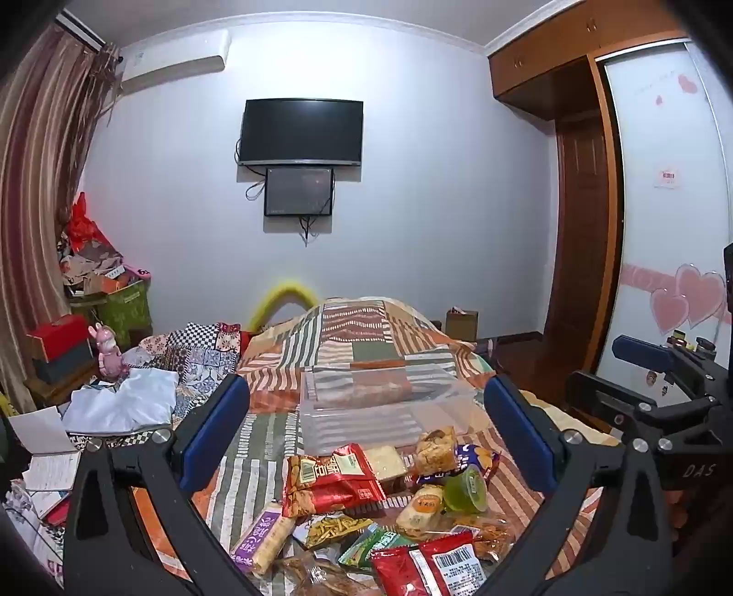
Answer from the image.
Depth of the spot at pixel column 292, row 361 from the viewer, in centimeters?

The camera sees the spot at pixel column 292, row 361 at a depth of 65.7 centimeters.

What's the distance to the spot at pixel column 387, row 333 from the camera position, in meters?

Relative to the camera, the spot at pixel column 387, row 333 sits at a depth of 0.776 meters.

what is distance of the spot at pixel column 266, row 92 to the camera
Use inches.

The distance from the camera to the spot at pixel column 266, row 92 is 52.8 inches.

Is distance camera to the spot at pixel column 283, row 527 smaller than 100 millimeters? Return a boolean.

false

